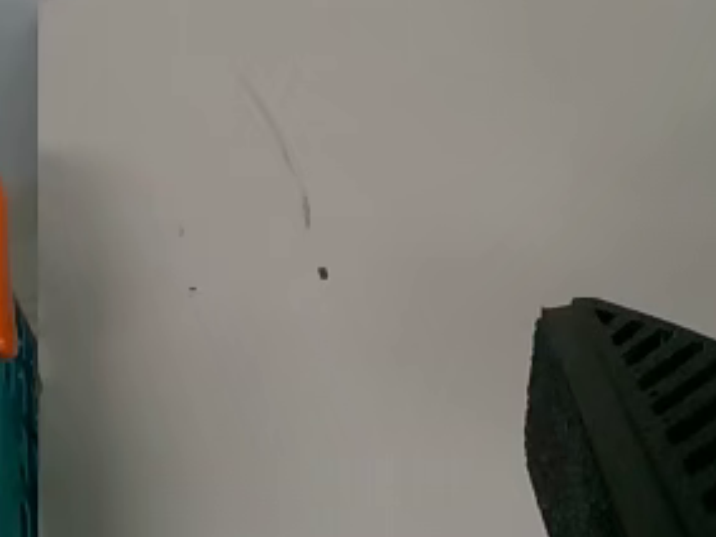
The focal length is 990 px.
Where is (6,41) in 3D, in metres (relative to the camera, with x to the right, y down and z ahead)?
(-0.209, -0.135, 0.571)

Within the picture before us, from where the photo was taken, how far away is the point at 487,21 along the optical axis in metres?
0.505

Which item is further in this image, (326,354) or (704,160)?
(704,160)

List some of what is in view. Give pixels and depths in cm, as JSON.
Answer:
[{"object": "basket", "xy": [1, 535], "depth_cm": 32.3}]

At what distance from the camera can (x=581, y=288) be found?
41.7 centimetres

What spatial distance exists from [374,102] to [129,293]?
0.152 m

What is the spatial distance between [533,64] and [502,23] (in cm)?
3.2

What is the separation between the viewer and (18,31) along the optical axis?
56.7 centimetres

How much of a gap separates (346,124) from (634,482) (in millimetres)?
397

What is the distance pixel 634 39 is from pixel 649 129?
0.058 metres

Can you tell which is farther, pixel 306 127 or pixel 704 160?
pixel 306 127

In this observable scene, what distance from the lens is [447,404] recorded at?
1.292ft

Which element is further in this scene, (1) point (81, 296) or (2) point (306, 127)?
(2) point (306, 127)

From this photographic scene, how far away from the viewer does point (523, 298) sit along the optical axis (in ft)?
1.366

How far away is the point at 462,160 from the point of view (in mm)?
459

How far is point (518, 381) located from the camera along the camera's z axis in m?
0.396

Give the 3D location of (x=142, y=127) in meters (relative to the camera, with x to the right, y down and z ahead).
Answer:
(-0.109, -0.071, 0.489)

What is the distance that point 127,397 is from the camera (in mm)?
407
